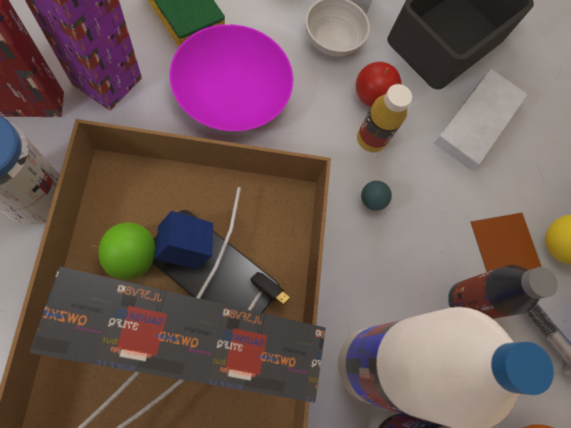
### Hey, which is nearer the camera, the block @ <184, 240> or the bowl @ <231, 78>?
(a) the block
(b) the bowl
(a) the block

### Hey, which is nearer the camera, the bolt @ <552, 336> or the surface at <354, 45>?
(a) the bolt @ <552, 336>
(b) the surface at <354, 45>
(a) the bolt @ <552, 336>

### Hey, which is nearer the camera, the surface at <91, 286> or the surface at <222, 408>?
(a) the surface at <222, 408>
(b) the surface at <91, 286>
(b) the surface at <91, 286>

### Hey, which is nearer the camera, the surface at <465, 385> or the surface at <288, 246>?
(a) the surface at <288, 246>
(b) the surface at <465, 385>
(b) the surface at <465, 385>

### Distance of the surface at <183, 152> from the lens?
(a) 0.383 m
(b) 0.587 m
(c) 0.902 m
(b) 0.587 m

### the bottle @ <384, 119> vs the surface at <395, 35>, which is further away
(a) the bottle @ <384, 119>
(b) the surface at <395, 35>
(b) the surface at <395, 35>

